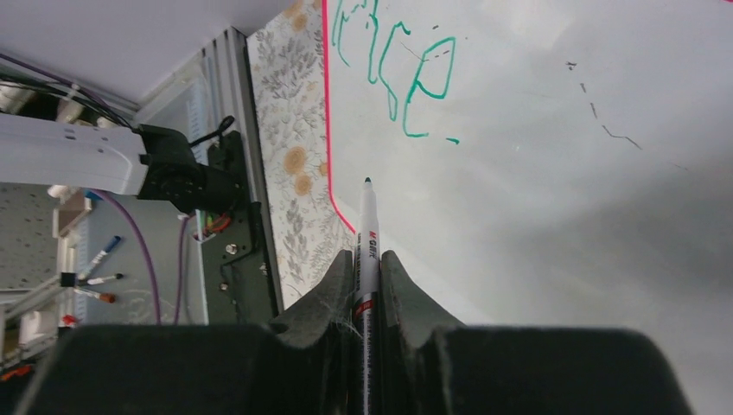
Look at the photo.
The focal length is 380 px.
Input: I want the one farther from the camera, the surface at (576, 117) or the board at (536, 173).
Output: The board at (536, 173)
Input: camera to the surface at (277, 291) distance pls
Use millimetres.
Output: 488 millimetres
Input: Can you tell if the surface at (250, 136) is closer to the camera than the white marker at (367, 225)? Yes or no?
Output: No
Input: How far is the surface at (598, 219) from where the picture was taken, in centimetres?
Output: 16.3 centimetres
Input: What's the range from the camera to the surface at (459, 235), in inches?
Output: 10.1 inches
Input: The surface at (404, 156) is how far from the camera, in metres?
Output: 0.268 metres
